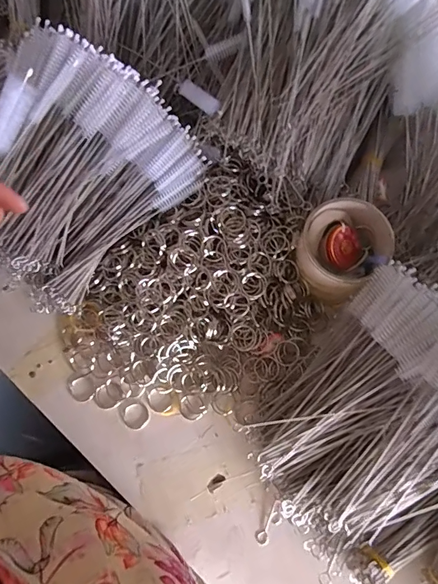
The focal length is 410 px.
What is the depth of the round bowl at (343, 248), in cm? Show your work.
Opposite edges: (337, 198), (337, 304)
True size: about 10.2 cm
Apparent size = 304 - 198 = 106 px
Depth = focal length * true size / apparent size = 410 * 10.2 / 106 = 39.5 cm
